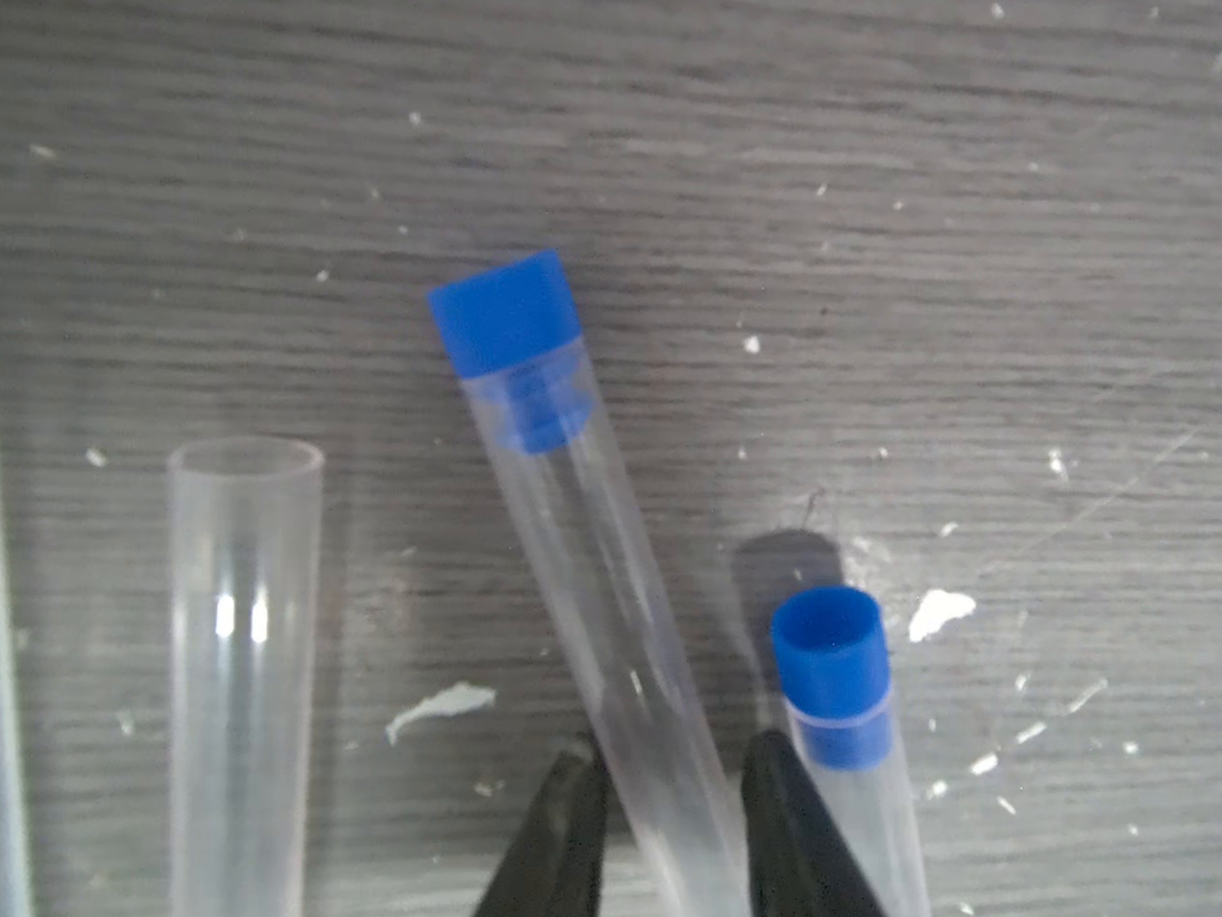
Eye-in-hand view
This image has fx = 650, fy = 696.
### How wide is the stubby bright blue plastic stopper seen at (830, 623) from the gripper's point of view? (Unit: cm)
1.4 centimetres

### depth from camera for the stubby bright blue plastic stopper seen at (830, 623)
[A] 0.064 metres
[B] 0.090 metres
[B]

